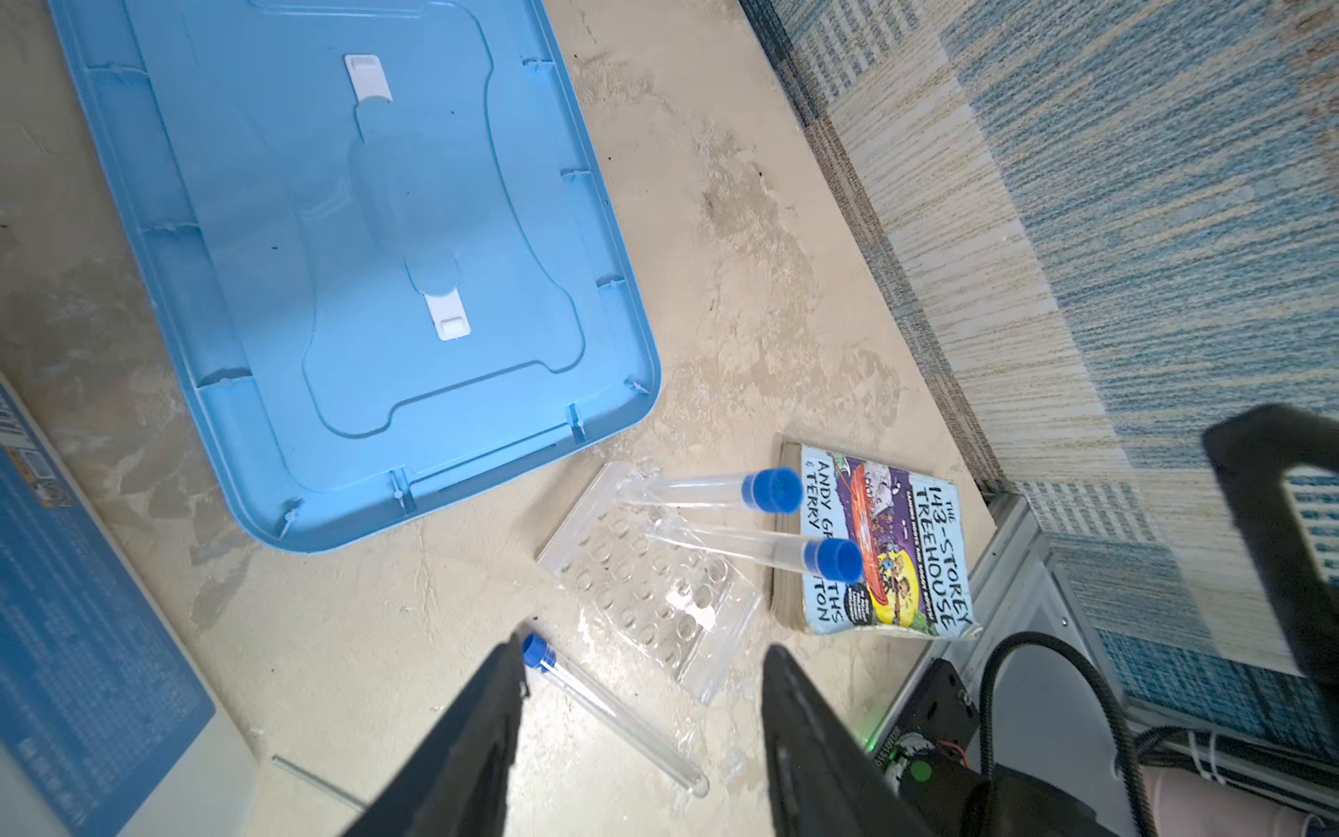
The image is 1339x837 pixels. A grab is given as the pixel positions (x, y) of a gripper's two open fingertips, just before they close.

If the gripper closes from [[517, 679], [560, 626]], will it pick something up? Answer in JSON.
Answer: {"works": true}

